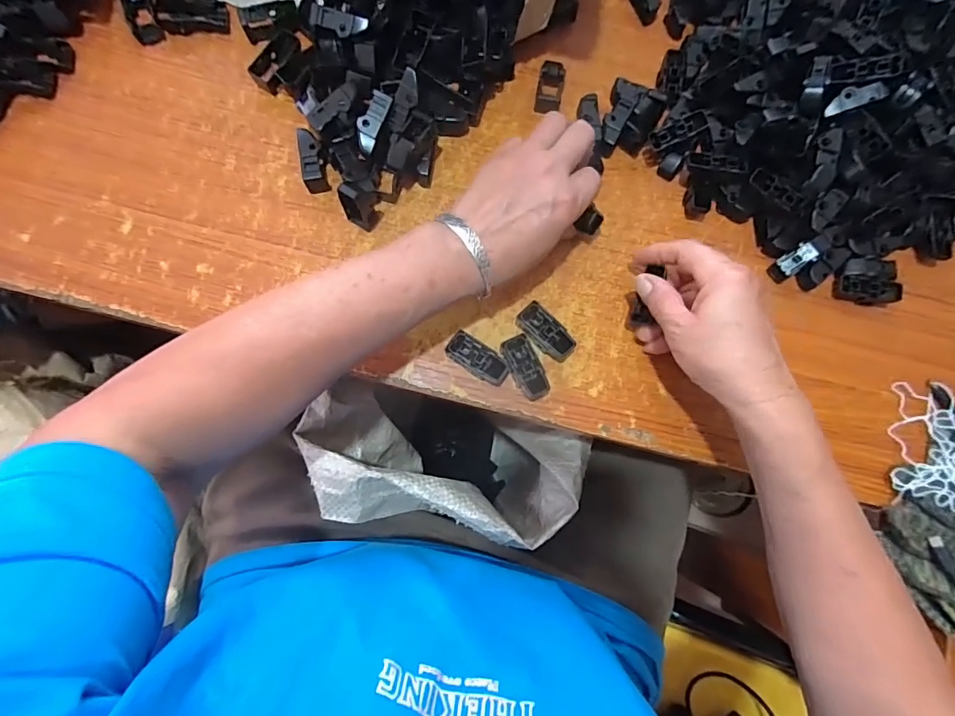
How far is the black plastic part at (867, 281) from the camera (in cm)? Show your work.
Opposite edges: (832, 285), (902, 286)
True size ≈ 5.9 cm
Apparent size = √((902 - 832)² + (286 - 285)²) = 70 px
Focal length ≈ 460 px
Depth = focal length × true size / apparent size = 460 × 5.9 / 70 = 38.8 cm
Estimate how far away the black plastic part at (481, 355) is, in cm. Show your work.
Opposite edges: (449, 339), (505, 379)
True size ≈ 5.4 cm
Apparent size = √((505 - 449)² + (379 - 339)²) = 69 px
Depth = focal length × true size / apparent size = 460 × 5.4 / 69 = 36.0 cm
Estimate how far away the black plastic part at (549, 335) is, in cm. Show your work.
Opposite edges: (522, 309), (569, 356)
True size ≈ 5.4 cm
Apparent size = √((569 - 522)² + (356 - 309)²) = 66 px
Depth = focal length × true size / apparent size = 460 × 5.4 / 66 = 37.6 cm
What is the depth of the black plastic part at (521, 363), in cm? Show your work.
Opposite edges: (511, 338), (540, 399)
True size ≈ 5.4 cm
Apparent size = √((540 - 511)² + (399 - 338)²) = 68 px
Depth = focal length × true size / apparent size = 460 × 5.4 / 68 = 36.5 cm
